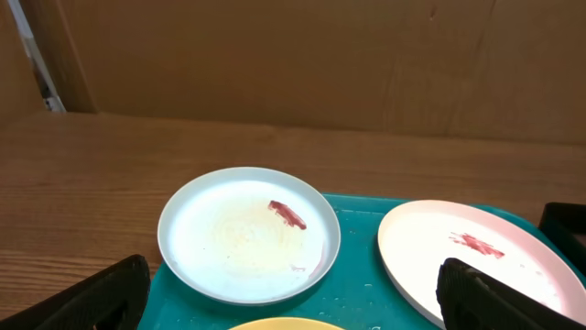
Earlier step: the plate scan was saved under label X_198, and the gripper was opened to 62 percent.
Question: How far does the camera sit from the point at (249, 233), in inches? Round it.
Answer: 13

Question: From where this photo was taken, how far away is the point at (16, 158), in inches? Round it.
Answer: 18

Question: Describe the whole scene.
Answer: Two pale plates with reddish marks sit on a teal mat or tray on a brown wooden surface, and part of a yellow round item shows at the bottom edge. A plain brown panel stands behind them. Two dark gripper fingers reach in from the lower corners, and another dark object is partly visible at the right edge.

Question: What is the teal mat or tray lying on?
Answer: The brown wooden surface

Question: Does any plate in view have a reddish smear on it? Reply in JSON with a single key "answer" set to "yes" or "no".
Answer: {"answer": "yes"}

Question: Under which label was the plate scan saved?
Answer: The plate scan was saved under label X_198.

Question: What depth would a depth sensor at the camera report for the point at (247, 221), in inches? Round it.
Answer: 13

